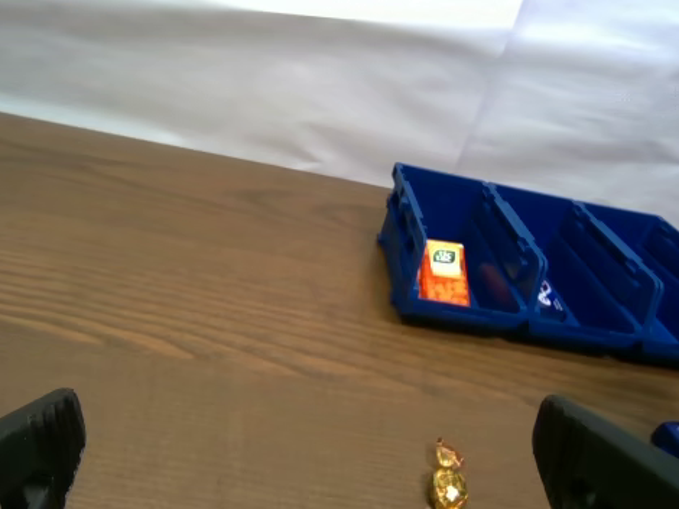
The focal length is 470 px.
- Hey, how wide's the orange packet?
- 3.9 cm
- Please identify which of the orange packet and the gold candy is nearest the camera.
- The gold candy
